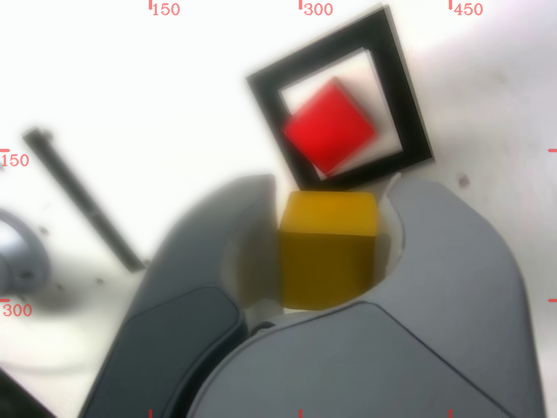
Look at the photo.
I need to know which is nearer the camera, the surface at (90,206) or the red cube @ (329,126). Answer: The red cube @ (329,126).
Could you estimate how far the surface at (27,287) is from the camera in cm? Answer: 34.0 centimeters.
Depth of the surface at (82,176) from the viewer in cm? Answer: 28.6 centimeters.
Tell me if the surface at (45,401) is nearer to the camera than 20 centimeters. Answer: No.
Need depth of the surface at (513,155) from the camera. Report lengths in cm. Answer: 23.0 centimeters.
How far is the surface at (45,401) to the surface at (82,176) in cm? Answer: 38.0 centimeters.
